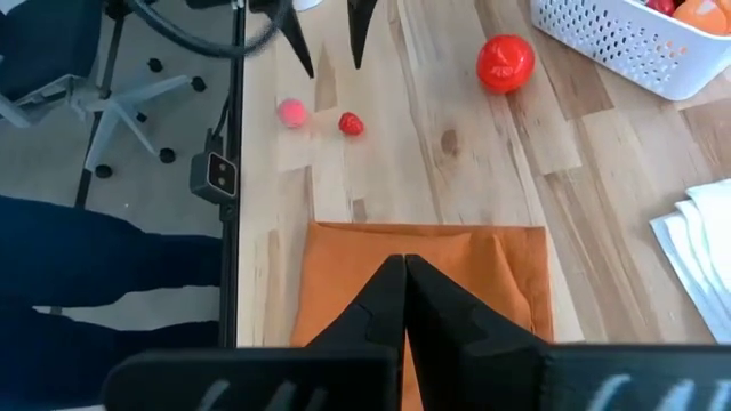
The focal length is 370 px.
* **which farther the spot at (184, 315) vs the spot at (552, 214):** the spot at (184, 315)
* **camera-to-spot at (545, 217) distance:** 12.9 in
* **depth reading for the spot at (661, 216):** 11.8 in
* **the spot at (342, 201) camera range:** 15.6 in
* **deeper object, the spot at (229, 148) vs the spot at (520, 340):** the spot at (229, 148)
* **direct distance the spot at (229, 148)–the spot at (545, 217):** 14.8 in
